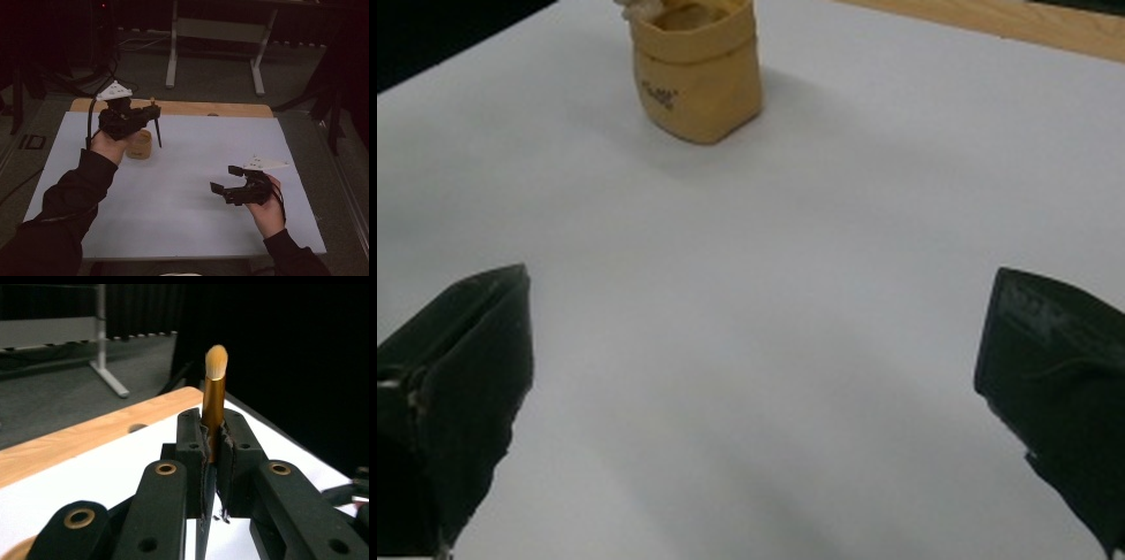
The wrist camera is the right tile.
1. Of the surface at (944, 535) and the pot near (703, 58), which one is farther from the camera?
the pot near (703, 58)
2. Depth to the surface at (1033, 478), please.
20.7 cm
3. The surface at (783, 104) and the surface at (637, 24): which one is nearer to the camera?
the surface at (637, 24)
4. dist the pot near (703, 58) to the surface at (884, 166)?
12.0 cm
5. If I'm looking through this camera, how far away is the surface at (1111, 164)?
30.5 cm
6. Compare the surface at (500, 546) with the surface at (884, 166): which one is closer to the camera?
the surface at (500, 546)
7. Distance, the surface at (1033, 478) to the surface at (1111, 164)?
18.4 cm
